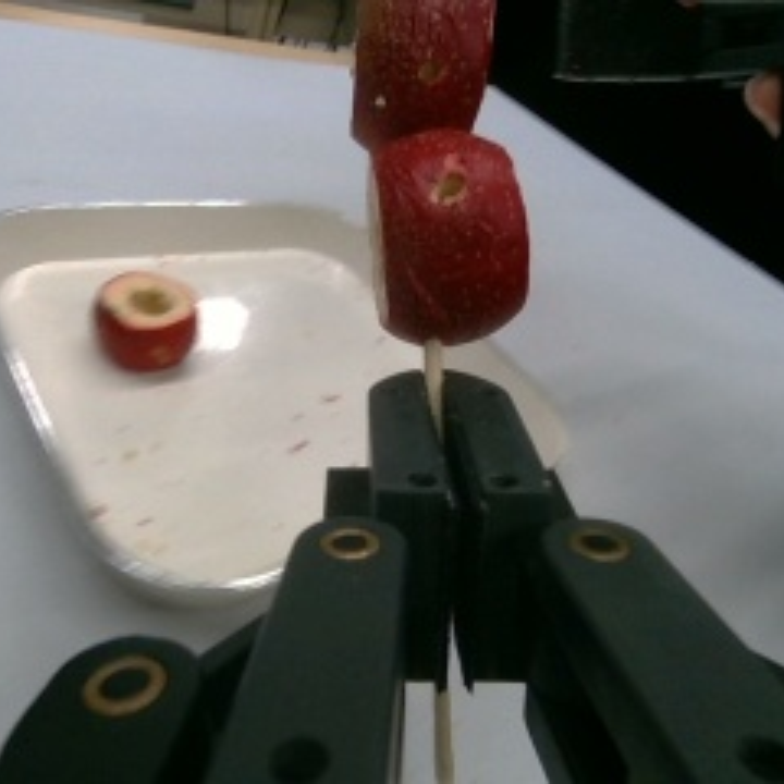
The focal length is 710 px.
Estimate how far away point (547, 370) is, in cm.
28.5
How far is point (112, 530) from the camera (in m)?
0.163
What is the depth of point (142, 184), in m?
0.294
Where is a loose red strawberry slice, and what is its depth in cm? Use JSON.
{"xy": [148, 321], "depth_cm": 19.4}
